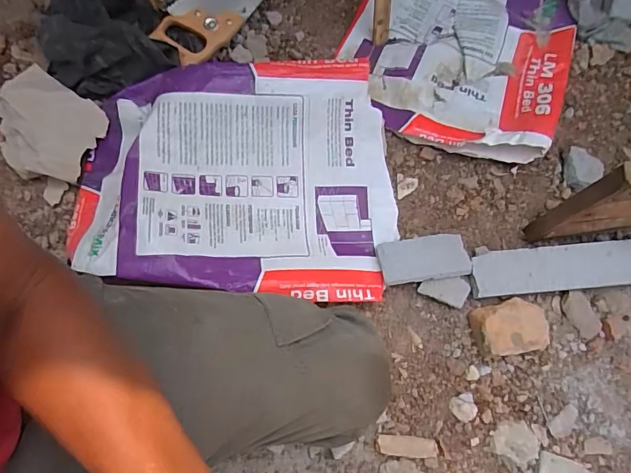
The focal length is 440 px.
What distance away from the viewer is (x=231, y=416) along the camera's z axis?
17.05 inches

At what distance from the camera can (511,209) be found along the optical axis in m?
0.80

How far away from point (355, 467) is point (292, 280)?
308mm

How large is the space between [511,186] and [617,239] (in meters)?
0.20

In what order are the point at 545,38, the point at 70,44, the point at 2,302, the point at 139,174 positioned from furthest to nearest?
the point at 545,38, the point at 70,44, the point at 139,174, the point at 2,302

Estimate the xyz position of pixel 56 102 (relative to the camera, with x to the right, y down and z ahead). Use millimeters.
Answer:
(-441, -228, 756)

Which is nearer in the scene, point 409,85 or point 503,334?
point 503,334

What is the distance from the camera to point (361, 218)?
2.542ft

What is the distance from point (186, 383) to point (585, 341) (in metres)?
0.66

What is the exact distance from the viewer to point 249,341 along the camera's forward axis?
1.468 feet

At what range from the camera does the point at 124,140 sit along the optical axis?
0.77m

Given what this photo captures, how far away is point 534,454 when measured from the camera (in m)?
0.70

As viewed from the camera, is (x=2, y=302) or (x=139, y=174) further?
(x=139, y=174)

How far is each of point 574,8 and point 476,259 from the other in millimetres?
545

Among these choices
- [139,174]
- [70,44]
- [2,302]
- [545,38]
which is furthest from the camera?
[545,38]

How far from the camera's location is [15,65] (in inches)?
31.77

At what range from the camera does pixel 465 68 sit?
2.772 feet

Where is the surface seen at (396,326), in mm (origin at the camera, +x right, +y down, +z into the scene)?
(136, 150, 744)

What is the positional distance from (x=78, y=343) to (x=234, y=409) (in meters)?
0.19

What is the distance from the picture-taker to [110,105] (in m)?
0.77

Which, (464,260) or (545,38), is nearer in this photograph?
(464,260)

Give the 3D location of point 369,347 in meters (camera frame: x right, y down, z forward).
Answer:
(0.059, 0.121, 0.486)

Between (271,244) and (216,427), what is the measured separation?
0.34 m
